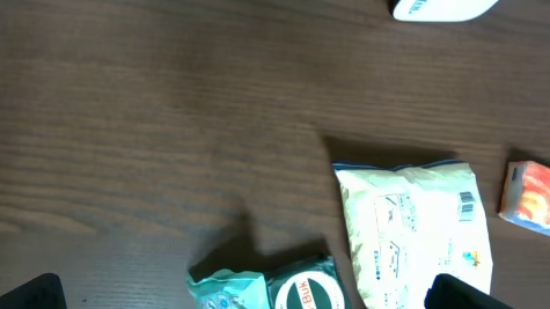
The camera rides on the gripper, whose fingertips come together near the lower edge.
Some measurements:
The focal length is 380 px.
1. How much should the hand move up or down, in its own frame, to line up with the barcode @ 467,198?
8.2 cm down
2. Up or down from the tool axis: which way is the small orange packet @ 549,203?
down
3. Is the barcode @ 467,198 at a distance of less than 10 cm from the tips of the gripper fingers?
no
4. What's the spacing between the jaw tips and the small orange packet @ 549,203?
roughly 34.0 cm
